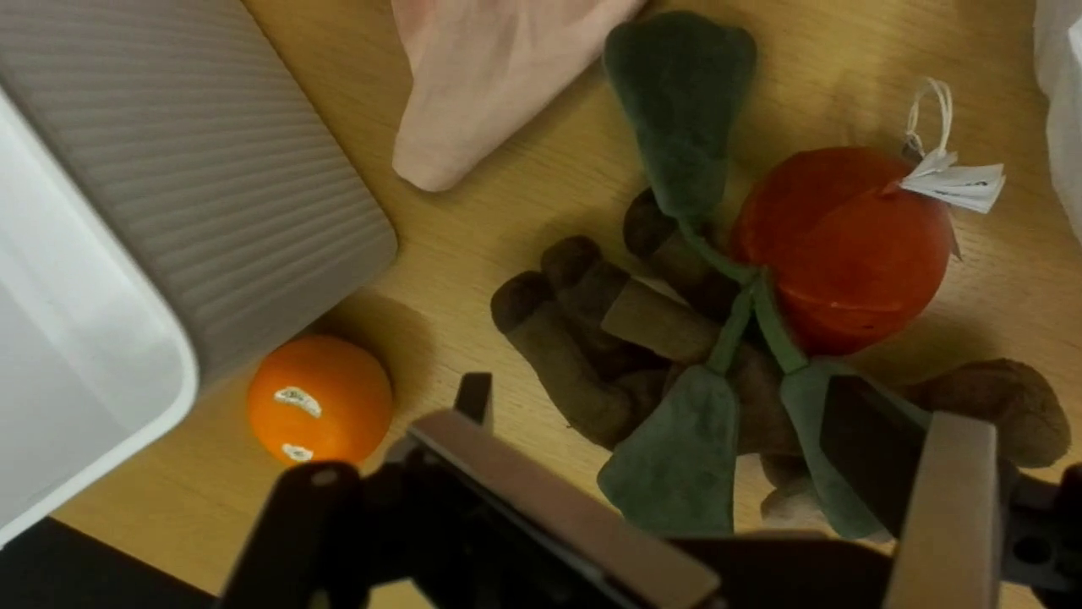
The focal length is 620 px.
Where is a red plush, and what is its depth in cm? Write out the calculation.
Location: (844, 249)
Endpoints: (787, 159), (909, 323)
Apparent size = √((909 - 787)² + (323 - 159)²) = 204 px
Real size ≈ 7.3 cm
Depth = focal length × real size / apparent size = 620 × 7.3 / 204 = 22.2 cm
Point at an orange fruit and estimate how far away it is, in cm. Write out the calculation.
Location: (320, 398)
Endpoints: (246, 400), (394, 398)
Apparent size = √((394 - 246)² + (400 - 398)²) = 148 px
Real size ≈ 7.5 cm
Depth = focal length × real size / apparent size = 620 × 7.5 / 148 = 31.4 cm
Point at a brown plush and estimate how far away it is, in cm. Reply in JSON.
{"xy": [583, 355], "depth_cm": 28.7}
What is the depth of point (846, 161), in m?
0.221
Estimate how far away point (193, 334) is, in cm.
18.6
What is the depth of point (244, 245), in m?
0.223
